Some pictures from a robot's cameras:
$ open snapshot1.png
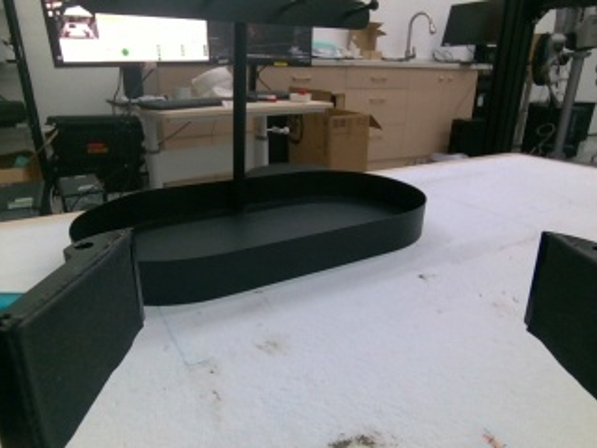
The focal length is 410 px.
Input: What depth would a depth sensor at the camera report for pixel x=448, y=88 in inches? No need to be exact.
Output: Approximately 135 inches.
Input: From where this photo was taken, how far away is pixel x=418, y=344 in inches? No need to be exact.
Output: Roughly 8 inches from the viewpoint.
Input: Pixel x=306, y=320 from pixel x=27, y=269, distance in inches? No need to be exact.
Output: It's about 8 inches.
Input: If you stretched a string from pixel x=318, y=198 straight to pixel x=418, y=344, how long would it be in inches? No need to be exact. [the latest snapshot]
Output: Roughly 10 inches.
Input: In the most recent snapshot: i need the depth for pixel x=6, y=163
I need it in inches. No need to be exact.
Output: Estimated at 88 inches.
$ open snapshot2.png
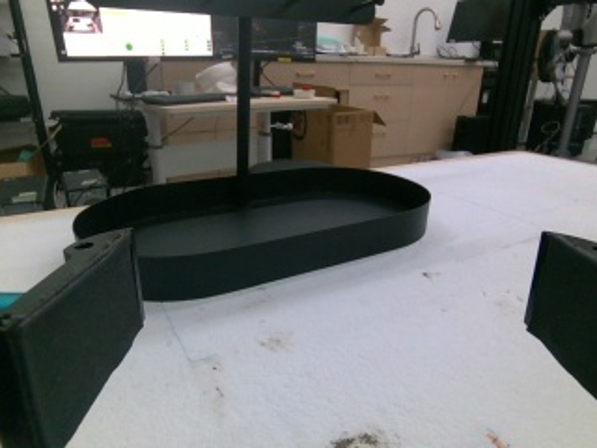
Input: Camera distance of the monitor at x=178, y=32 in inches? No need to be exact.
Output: Looks like 63 inches.
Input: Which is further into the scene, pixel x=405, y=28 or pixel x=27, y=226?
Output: Pixel x=405, y=28 sits farther back.
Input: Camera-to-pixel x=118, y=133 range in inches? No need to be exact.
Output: 104 inches from the camera.
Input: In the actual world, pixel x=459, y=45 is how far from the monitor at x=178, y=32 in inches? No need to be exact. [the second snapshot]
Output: I get 110 inches.
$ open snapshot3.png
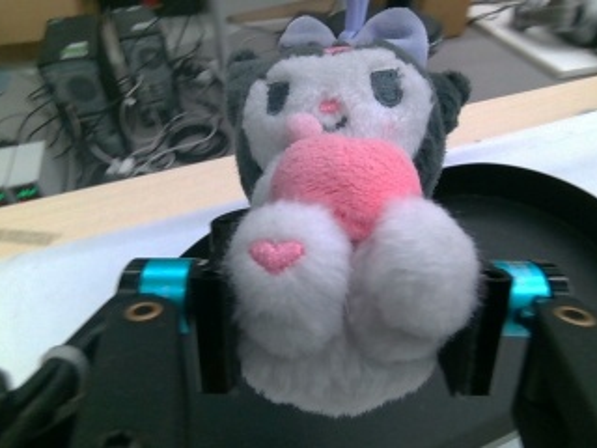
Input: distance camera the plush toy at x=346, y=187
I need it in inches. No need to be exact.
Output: About 3 inches.
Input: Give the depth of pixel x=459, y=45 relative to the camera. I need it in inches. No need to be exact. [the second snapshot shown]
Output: Looks like 139 inches.
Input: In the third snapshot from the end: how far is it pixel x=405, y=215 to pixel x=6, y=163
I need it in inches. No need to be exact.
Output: Roughly 102 inches in a straight line.
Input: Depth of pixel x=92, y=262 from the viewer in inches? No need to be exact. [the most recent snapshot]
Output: It's roughly 10 inches from the lens.
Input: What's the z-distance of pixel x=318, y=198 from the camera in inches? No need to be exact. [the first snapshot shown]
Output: It's roughly 17 inches from the lens.
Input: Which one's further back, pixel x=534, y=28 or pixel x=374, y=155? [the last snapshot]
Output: It would be pixel x=534, y=28.
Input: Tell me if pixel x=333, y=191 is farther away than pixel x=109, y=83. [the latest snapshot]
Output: No
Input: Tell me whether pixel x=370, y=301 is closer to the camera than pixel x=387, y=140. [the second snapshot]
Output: Yes
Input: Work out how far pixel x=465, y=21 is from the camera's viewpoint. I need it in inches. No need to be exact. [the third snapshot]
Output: Pixel x=465, y=21 sits about 86 inches away.
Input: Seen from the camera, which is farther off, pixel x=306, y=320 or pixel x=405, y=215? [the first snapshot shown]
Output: Looks like pixel x=405, y=215.
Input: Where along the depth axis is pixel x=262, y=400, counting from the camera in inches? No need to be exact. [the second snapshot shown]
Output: Pixel x=262, y=400 sits about 7 inches away.
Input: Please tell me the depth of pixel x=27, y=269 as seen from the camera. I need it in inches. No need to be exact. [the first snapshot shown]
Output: About 11 inches from the camera.
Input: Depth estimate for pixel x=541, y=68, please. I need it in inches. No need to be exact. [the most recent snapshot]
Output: Depth: 76 inches.
